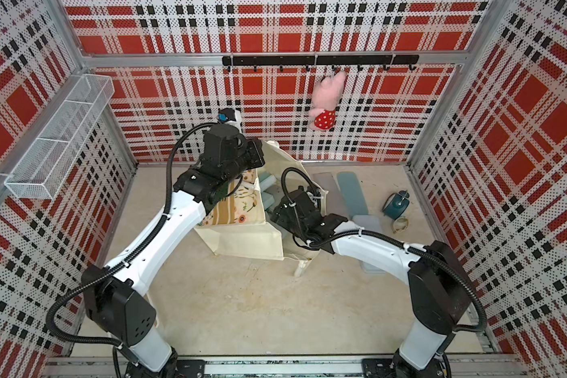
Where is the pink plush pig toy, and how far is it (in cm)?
(327, 93), 93.6 cm
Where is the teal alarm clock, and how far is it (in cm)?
(397, 204), 99.5 cm
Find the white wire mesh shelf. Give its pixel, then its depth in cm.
(41, 175), 69.5 cm
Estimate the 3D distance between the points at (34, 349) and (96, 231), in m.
0.384
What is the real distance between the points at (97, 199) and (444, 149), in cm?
125.1
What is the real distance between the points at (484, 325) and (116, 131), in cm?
117.5
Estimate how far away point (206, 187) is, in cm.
54.1
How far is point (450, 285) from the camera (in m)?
0.493
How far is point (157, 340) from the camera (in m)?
0.589
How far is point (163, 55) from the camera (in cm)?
91.8
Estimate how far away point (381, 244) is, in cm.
54.5
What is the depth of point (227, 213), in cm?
83.2
